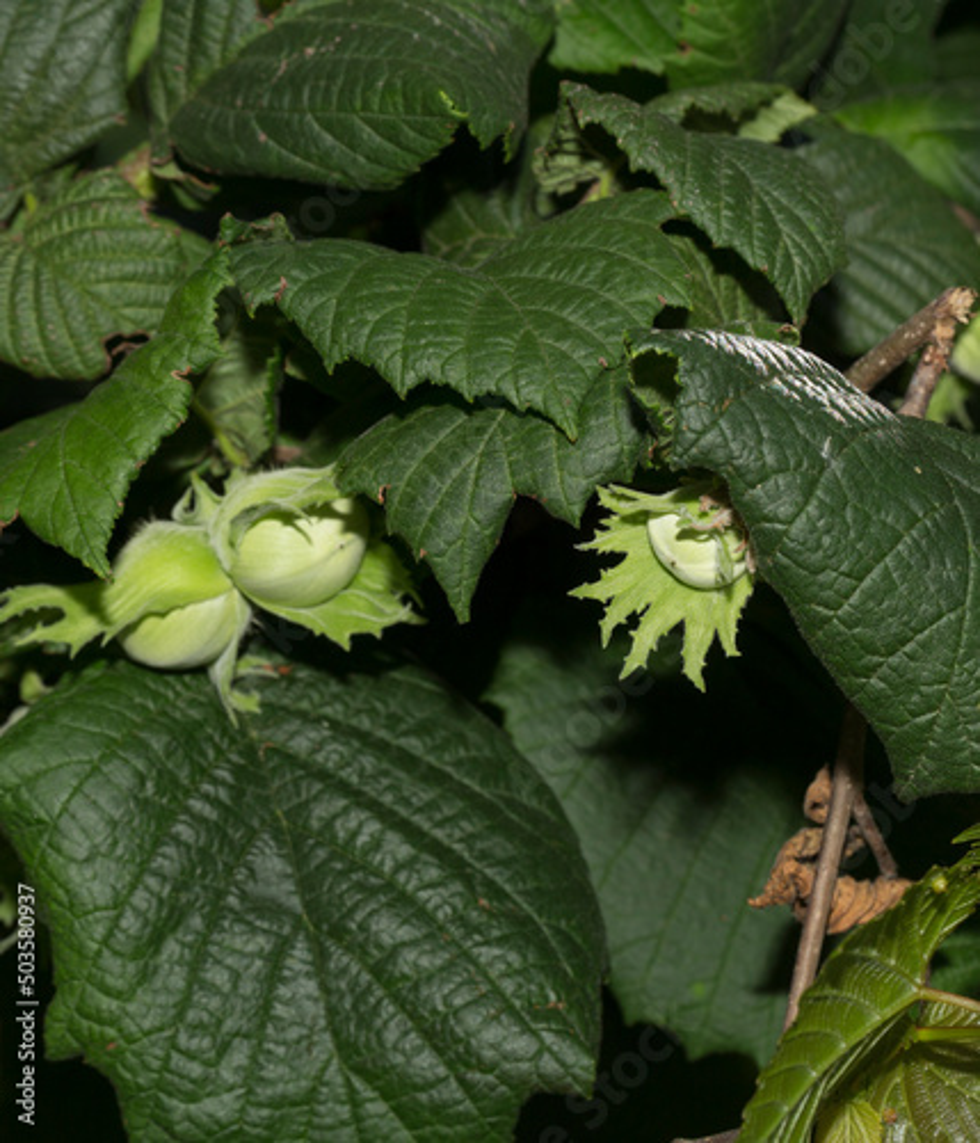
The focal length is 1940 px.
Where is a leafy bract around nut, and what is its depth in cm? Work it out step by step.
Position in the image: (304, 552)
Endpoints: (197, 483), (416, 620)
Apparent size = sqrt((416 - 197)^2 + (620 - 483)^2) = 258 px
True size ≈ 3.6 cm
Depth = focal length * true size / apparent size = 1940 * 3.6 / 258 = 27.1 cm
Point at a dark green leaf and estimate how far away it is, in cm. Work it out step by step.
Position in the image: (487, 305)
Endpoints: (254, 305), (684, 296)
Apparent size = sqrt((684 - 254)^2 + (305 - 296)^2) = 430 px
True size ≈ 5.5 cm
Depth = focal length * true size / apparent size = 1940 * 5.5 / 430 = 24.8 cm
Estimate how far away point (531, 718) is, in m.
0.333
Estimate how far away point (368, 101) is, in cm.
27.0
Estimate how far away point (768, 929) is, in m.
0.330
